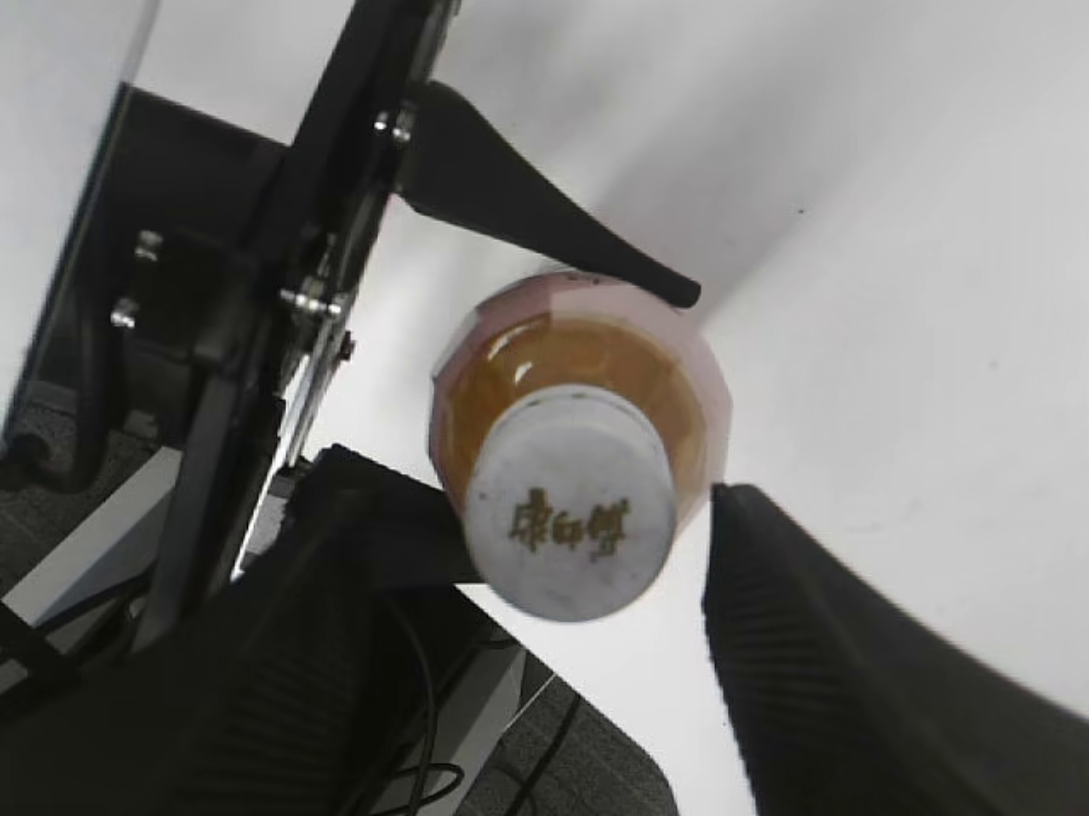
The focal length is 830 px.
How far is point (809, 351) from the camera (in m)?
0.325
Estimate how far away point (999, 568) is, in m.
0.336
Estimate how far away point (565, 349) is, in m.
0.142
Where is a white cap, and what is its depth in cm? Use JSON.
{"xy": [569, 497], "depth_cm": 10.4}
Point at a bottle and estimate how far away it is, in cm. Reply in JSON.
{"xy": [581, 408], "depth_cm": 10.9}
